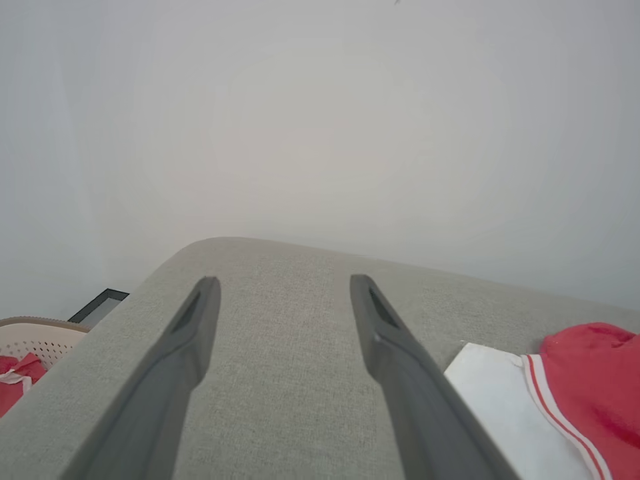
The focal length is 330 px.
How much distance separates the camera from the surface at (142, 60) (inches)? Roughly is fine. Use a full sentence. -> From the lens, the surface at (142, 60) is about 20 inches away.
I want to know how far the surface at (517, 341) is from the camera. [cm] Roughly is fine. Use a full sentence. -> From the viewpoint of this photo, the surface at (517, 341) is 33 centimetres away.
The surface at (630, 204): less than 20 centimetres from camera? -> No.
